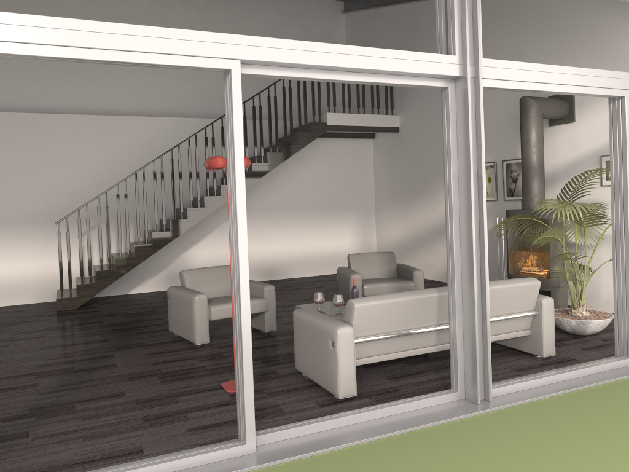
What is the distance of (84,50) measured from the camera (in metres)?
2.69

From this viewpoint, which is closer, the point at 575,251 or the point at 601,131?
the point at 575,251

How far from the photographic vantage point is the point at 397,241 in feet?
34.3

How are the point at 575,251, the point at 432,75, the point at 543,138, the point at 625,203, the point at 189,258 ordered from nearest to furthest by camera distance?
1. the point at 432,75
2. the point at 625,203
3. the point at 575,251
4. the point at 543,138
5. the point at 189,258

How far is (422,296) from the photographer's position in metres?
4.10

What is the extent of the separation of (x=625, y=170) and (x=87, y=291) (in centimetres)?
704

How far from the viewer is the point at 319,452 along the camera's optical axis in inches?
120

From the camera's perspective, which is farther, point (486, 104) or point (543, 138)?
point (486, 104)

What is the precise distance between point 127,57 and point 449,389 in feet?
9.70

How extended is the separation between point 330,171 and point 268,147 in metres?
1.48

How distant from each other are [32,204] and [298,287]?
4.45 meters

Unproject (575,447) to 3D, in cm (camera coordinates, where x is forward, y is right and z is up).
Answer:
(302, 145, -129)

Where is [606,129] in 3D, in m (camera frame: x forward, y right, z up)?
(6.31, 3.39, 0.98)

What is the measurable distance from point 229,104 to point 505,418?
2582mm

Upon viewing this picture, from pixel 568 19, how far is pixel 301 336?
207 inches

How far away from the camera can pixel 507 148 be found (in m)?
7.74

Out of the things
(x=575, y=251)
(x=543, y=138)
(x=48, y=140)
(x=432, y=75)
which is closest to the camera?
(x=432, y=75)

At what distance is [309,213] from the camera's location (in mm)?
10562

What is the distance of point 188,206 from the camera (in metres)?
9.60

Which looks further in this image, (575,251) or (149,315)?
(149,315)

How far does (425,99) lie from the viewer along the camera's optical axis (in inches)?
371

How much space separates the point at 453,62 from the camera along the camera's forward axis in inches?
142

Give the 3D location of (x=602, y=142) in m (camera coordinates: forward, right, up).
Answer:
(6.37, 3.37, 0.85)
